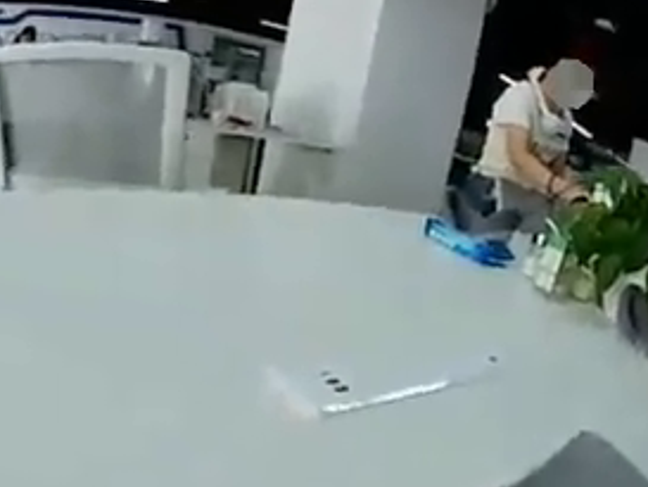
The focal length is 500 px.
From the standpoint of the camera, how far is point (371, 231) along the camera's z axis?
0.885 meters

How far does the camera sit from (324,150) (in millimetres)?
3510

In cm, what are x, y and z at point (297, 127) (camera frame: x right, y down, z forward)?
(-18.6, -93.0, 393.2)

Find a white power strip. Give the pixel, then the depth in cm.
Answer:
[371, 386], 35.8 cm

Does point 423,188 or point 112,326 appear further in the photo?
point 423,188

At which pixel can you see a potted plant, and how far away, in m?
(646, 238), 0.719 m

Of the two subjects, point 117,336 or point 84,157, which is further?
point 84,157

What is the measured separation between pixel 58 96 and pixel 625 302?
110.5 centimetres

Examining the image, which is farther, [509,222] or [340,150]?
[340,150]

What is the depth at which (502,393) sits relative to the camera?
406mm

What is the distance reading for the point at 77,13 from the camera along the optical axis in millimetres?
5548

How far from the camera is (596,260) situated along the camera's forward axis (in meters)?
0.779

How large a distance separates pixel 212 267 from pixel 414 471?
0.317 m

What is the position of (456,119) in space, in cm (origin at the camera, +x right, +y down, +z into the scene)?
(107.5, -102.7, 389.7)

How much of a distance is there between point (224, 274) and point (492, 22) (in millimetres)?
4651

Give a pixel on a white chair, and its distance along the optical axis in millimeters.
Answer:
(77, 115), 916 millimeters

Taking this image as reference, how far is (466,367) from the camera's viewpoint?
1.433 ft

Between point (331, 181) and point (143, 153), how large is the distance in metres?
2.646

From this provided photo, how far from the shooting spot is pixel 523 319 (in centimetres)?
64.1

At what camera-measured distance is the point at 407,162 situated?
374.5cm
